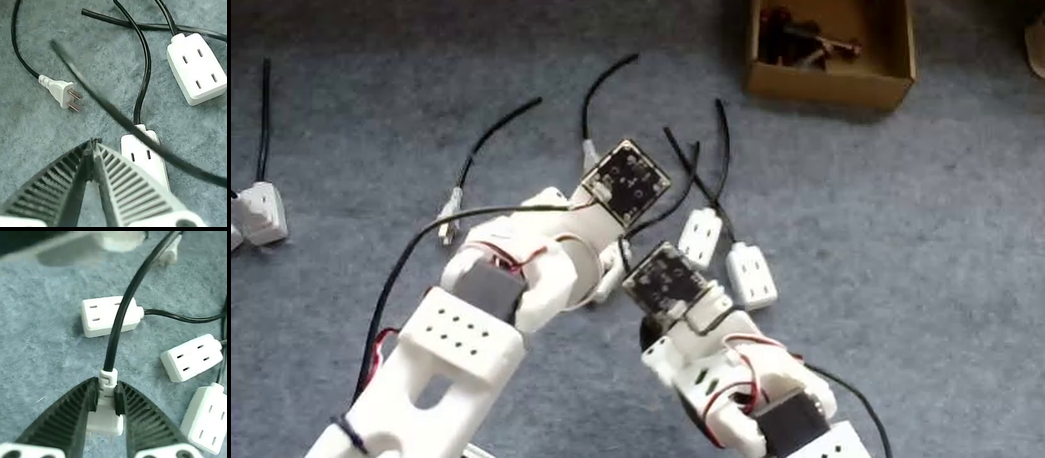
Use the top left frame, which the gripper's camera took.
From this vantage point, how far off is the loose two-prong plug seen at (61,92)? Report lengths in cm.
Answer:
22.1 centimetres.
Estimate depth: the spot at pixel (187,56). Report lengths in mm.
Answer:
196 millimetres.
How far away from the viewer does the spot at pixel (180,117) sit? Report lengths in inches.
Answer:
8.2 inches.
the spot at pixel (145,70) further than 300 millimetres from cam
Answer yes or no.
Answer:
No.
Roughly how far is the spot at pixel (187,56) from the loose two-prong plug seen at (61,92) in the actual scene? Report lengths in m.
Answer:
0.107 metres.
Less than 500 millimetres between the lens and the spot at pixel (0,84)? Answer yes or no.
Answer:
Yes.
